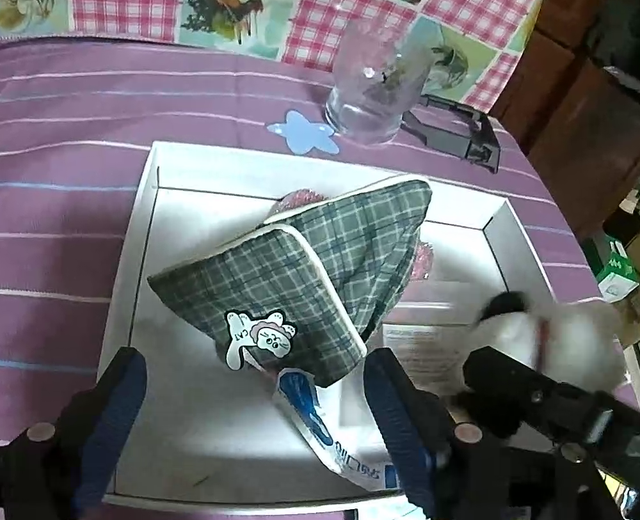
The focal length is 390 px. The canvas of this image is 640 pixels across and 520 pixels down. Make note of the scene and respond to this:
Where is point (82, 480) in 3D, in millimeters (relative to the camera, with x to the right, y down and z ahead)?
(-46, 46, 60)

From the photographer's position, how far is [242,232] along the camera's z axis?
0.237 meters

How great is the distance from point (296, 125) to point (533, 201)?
0.875 feet

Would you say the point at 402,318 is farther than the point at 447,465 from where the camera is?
Yes

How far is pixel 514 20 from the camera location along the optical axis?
1.158 feet

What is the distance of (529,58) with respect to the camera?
42.4 cm

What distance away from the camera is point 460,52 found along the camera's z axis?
1.315 ft

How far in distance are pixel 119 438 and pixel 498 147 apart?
405 millimetres

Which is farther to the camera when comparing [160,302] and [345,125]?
[345,125]

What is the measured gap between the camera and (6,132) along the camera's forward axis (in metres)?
0.232

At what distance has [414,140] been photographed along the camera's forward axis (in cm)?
37.4

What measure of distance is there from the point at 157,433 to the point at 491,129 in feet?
1.422

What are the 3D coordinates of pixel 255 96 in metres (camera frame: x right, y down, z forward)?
(-0.057, -0.154, 0.344)

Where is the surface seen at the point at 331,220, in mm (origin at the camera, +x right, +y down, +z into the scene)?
(5, -16, 158)

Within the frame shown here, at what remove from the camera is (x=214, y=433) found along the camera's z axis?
164 millimetres

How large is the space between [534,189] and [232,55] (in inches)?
14.59

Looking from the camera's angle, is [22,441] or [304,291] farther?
[304,291]

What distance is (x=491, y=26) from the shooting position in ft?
1.186

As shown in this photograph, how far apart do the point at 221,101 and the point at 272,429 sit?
277 mm

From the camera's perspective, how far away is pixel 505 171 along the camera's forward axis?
0.399m

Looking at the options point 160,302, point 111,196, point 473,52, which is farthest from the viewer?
point 473,52

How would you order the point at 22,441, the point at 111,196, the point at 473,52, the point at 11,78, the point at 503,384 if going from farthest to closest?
the point at 473,52, the point at 11,78, the point at 111,196, the point at 503,384, the point at 22,441

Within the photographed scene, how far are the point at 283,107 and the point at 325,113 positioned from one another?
0.041 meters
